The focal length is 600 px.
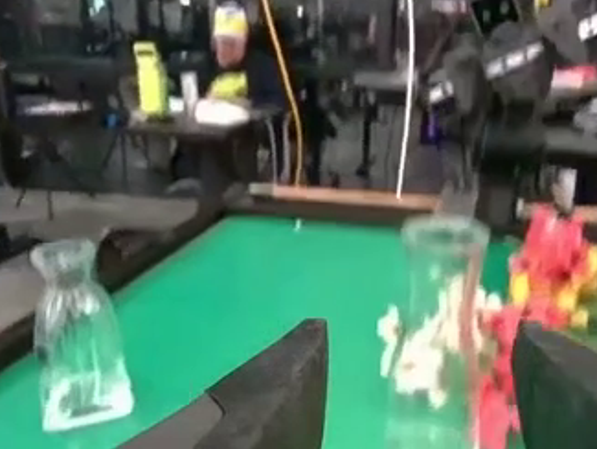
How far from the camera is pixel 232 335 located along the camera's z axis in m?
0.511

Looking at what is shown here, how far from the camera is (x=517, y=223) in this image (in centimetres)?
71.3

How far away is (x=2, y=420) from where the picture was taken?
40.8 cm

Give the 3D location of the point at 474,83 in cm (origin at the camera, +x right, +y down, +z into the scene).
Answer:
(16.2, -12.9, 53.4)

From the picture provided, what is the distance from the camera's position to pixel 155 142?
7.268 ft

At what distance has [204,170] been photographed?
7.513 feet

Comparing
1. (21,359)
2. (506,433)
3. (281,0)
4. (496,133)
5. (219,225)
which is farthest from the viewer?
(281,0)

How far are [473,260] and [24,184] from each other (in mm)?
4200

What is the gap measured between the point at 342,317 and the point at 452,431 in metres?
0.215

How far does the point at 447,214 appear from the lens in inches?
29.47

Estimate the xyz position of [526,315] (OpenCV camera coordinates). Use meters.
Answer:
(0.184, 0.073, 0.461)

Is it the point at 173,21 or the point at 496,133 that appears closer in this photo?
the point at 496,133

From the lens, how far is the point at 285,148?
8.925 feet

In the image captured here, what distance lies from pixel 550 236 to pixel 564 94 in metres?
0.778

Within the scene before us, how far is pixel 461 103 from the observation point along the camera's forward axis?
1.804 feet

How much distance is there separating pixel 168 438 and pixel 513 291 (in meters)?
0.481

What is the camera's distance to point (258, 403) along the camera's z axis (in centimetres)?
7.1

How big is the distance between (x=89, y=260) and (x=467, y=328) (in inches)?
9.28

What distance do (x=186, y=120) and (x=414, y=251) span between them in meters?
2.026

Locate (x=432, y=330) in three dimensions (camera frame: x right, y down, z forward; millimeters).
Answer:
(72, 57, 311)

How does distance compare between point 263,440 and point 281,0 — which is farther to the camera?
point 281,0

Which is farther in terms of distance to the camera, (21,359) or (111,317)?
(21,359)

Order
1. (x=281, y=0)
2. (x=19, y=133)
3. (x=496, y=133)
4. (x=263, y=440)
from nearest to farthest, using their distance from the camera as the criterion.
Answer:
(x=263, y=440)
(x=496, y=133)
(x=19, y=133)
(x=281, y=0)
